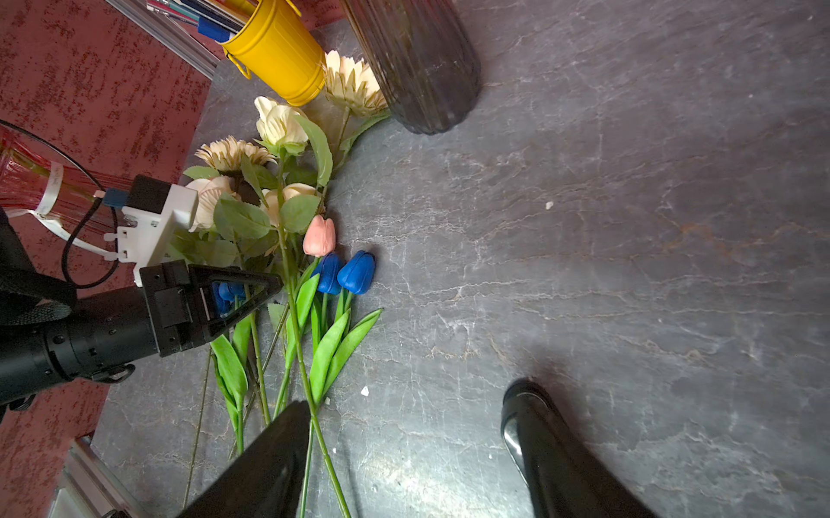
Query: Is the pink tulip @ (318, 243) still farther away than 100 mm along the line the tool tip is pointing? Answer yes or no.
Result: yes
Query: Along the approach vector, what's the offset from the TCP to the blue tulip @ (355, 276)? Answer in a sentence.
Result: Counting only the direction the gripper points, the blue tulip @ (355, 276) is ahead of the jaw tips by 193 mm.
Query: How far do the fingertips need to slide left or right to match up with the pink tulip @ (318, 243)? Answer in a sentence.
Result: The left/right gap between the gripper fingers and the pink tulip @ (318, 243) measures 106 mm left.
Query: Do you need to move left to be aligned with the blue tulip @ (355, 276)? Answer yes or no.
Result: yes
